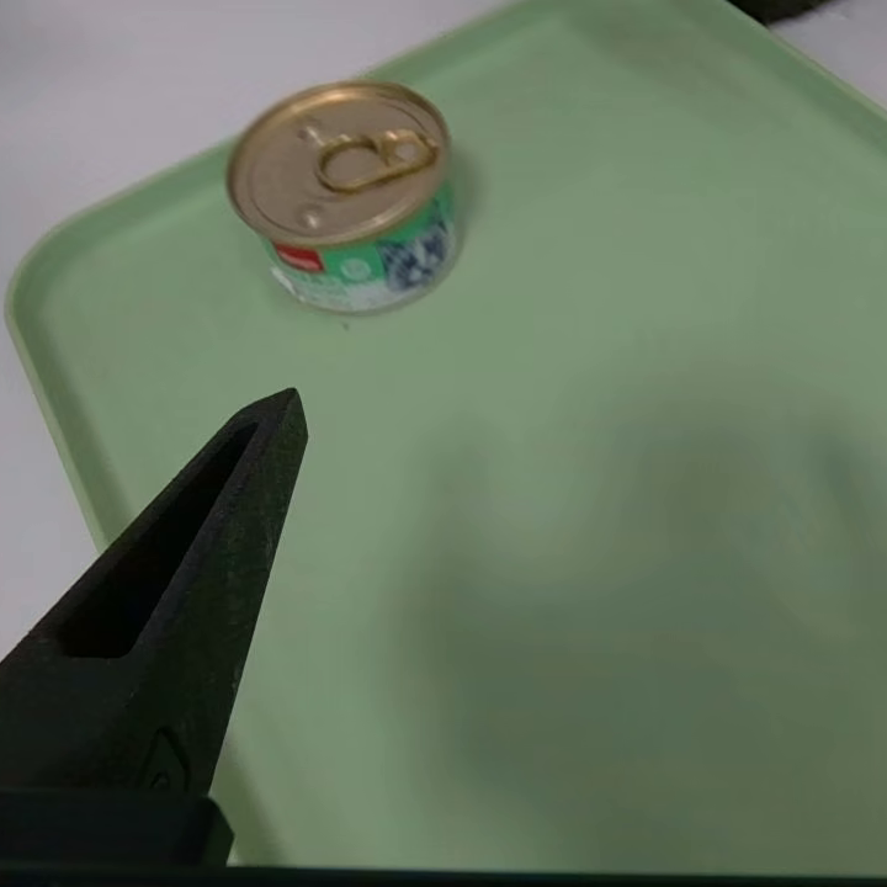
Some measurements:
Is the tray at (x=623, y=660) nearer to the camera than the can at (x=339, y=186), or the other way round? The tray
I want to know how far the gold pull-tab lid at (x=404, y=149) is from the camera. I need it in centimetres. 23.5 centimetres
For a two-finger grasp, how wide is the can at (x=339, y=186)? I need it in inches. 2.5 inches
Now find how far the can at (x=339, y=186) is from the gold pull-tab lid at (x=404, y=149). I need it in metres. 0.023 metres
